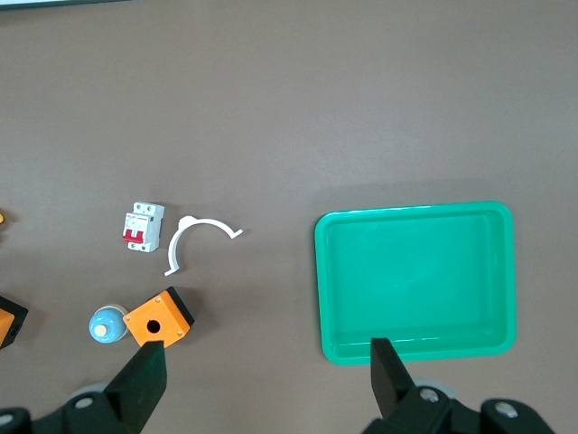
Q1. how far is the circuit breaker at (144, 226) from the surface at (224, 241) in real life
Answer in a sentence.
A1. The segment joining the surface at (224, 241) and the circuit breaker at (144, 226) has a length of 13.5 centimetres.

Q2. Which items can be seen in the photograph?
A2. The view contains a green tray, a white circuit breaker with a red switch, a curved white strip, a blue rounded object, orange and black block-like objects, and black gripper parts.

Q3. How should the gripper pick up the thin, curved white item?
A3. It should be grasped gently across its narrow width, near the middle of the curve, to avoid bending it.

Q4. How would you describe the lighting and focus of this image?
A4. The scene is evenly lit with soft shadows, and the objects appear reasonably sharp.

